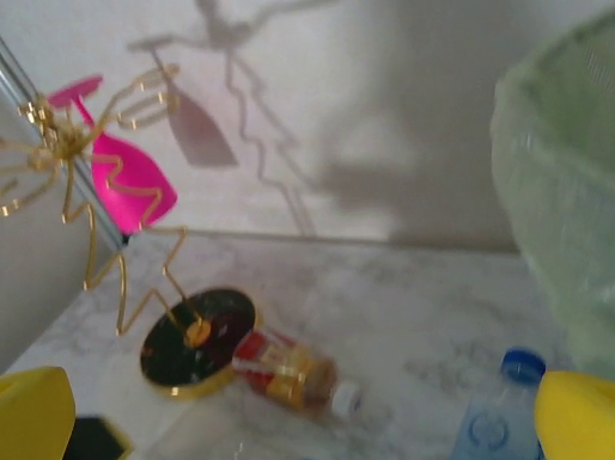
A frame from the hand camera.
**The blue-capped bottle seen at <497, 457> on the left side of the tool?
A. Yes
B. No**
B. No

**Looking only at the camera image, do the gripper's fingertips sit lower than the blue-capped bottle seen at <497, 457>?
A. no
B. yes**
A. no

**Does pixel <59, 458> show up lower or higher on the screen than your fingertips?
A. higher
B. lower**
B. lower

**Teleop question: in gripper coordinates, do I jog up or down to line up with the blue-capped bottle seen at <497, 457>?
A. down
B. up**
A. down

